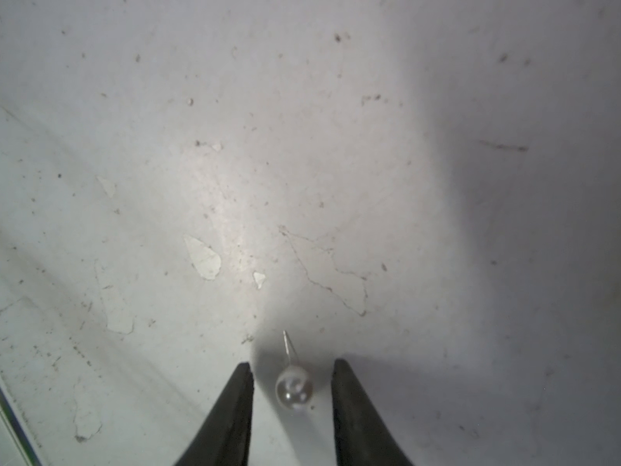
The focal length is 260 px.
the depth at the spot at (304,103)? Somewhere near 0.085 m.
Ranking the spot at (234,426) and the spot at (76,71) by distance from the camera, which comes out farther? The farther one is the spot at (76,71).
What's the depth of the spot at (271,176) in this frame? It's about 0.090 m away.
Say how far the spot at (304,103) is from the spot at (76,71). They're about 0.087 m apart.
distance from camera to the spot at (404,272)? 0.092 m, roughly.
